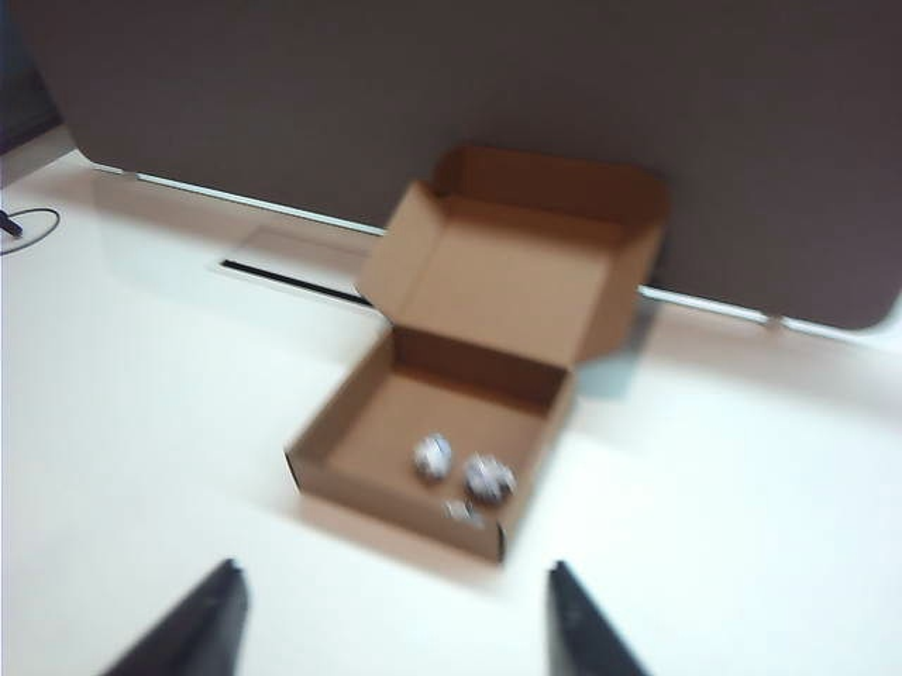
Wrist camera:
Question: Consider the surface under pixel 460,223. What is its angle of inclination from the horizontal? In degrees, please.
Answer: about 20 deg

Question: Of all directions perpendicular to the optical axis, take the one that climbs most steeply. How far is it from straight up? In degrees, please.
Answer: about 42 deg

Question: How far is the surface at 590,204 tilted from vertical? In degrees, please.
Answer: about 12 deg

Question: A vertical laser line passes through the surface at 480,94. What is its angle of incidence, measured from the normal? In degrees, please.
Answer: about 85 deg

